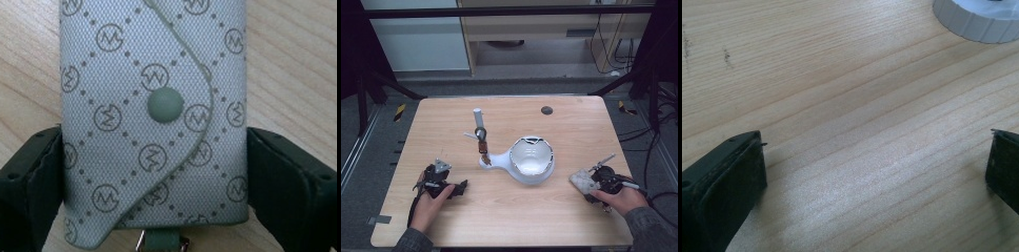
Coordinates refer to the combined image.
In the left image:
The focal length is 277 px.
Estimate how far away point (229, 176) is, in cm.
7.9
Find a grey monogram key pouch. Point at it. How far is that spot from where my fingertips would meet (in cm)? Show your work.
Where the fingertips would meet: at (152, 148), depth ≈ 11.2 cm
Grey monogram key pouch: at (154, 102), depth ≈ 7.3 cm
Ahead = object depth − fingertip depth = 7.3 − 11.2 = -3.9 cm
Right of the fingertips ≈ -0.3 cm
Down from the fingertips ≈ -1.5 cm
Distance = √(ahead² + right² + down²) = √((-3.9)² + (-0.3)² + (-1.5)²) = 4.2 cm
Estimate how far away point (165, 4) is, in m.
0.07
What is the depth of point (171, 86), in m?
0.07
